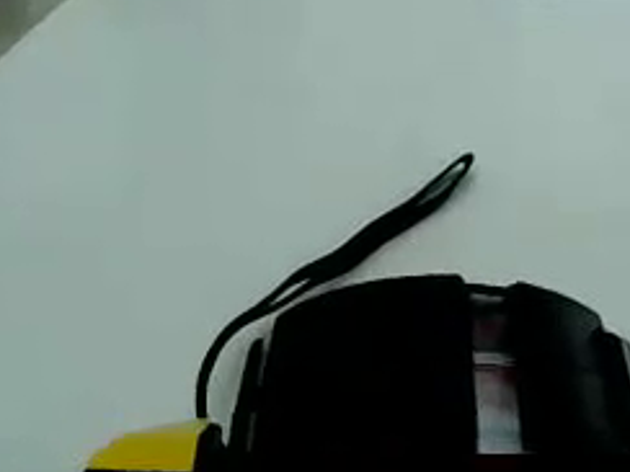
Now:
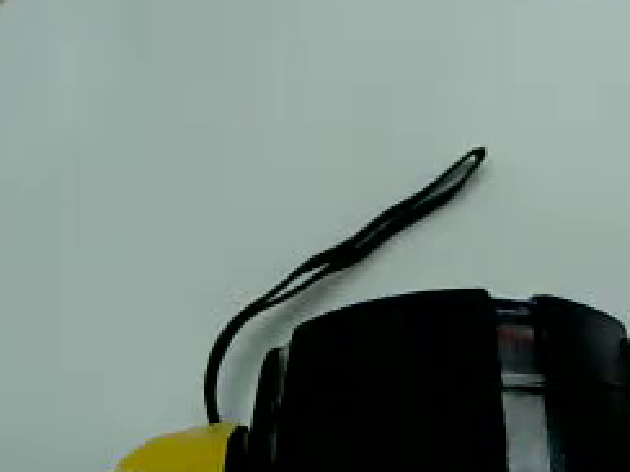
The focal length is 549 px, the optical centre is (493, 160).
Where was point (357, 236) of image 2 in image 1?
[344, 245]
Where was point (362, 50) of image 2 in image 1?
[352, 70]
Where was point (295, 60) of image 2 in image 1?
[287, 85]
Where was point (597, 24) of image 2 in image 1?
[586, 26]
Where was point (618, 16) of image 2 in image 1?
[607, 16]
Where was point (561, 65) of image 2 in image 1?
[550, 68]
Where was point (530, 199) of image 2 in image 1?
[521, 200]
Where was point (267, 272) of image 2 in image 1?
[262, 287]
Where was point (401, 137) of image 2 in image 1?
[392, 150]
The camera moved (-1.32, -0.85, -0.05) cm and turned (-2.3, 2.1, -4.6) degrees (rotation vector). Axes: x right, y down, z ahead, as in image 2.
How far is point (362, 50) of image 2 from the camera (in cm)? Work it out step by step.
Same point in image 1: (352, 70)
Lens distortion: small
With the camera's turn undone = (352, 70) rotated by (2.3, -2.1, 4.6) degrees = (338, 34)
Parallax in x = 338 - 362 = -24 px
Pixels from centre = 338 - 493 = -155 px
Depth = (focal length × move right - pixels from centre × move ahead) / parallax = (549 × (-1.32) - (-155) × (-0.05)) / (-24) = (-724.68 - 7.75) / (-24) = -732.43 / (-24) = 30.5 cm
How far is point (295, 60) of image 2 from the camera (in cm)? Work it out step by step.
Same point in image 1: (287, 85)
Lens distortion: too large to triangulate
Depth ≈ 29.0 cm
